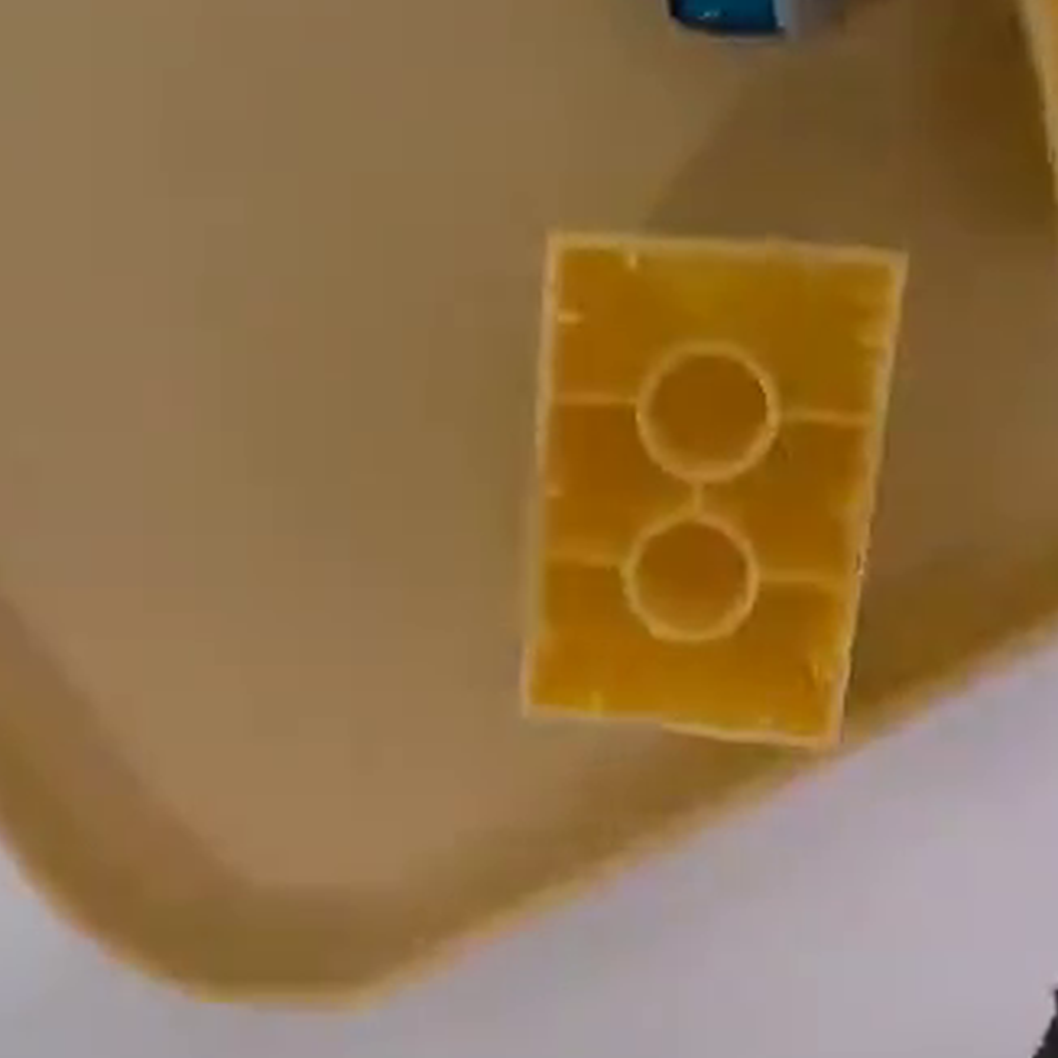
estimated width of the upturned yellow block (mm):
33
dist the upturned yellow block located at (702, 491) to the wooden tray located at (287, 946) (mm):
88
the upturned yellow block long side (mm):
48
measured depth of the wooden tray (mm):
171
